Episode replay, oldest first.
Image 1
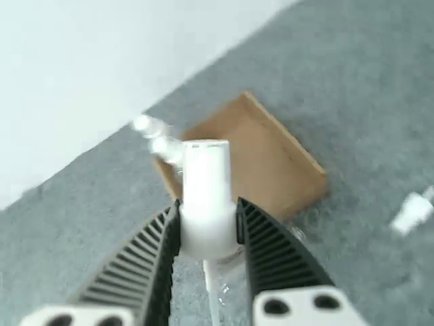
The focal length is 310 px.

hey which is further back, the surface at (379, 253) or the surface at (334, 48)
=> The surface at (334, 48), I'd say.
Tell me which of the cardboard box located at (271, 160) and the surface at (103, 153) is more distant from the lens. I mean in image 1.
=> Farther: the surface at (103, 153)
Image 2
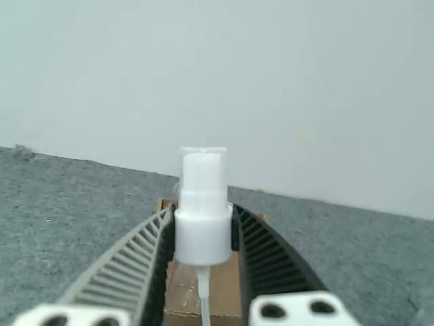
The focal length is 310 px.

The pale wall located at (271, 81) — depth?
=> Somewhere near 48.8 centimetres.
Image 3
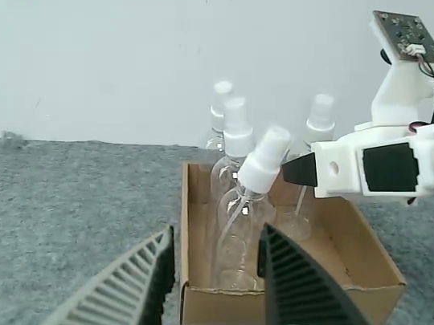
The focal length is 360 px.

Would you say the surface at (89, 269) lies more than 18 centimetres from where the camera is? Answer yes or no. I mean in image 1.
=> yes
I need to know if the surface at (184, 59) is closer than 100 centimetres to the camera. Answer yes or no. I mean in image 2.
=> yes
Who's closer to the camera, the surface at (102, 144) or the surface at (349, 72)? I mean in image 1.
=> That's the surface at (349, 72).
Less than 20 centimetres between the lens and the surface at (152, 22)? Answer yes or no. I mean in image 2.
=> no
